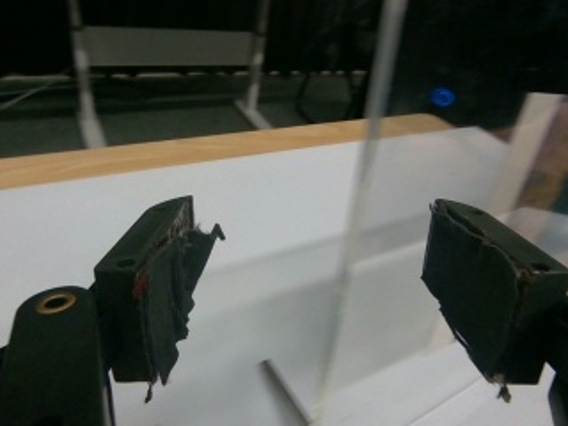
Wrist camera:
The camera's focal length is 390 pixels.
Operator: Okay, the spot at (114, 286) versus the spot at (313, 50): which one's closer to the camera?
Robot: It looks like the spot at (114, 286) is nearer.
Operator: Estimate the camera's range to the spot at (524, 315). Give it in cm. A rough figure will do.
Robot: Looks like 7 cm.
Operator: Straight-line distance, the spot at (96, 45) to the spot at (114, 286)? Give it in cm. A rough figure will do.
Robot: They're about 177 cm apart.
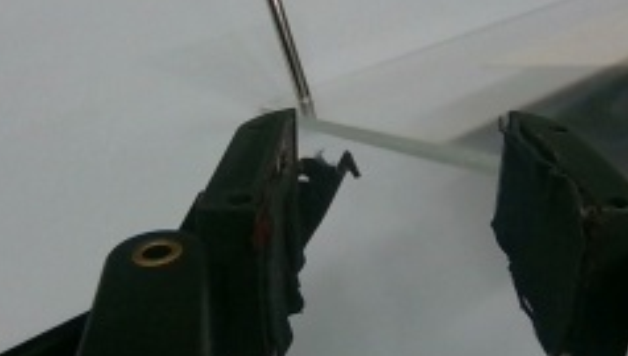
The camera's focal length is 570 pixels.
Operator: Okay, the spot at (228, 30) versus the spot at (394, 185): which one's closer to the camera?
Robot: It looks like the spot at (394, 185) is nearer.
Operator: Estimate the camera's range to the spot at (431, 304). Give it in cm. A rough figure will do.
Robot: Looks like 19 cm.
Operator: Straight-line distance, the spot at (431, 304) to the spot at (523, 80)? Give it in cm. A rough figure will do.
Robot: They're about 13 cm apart.
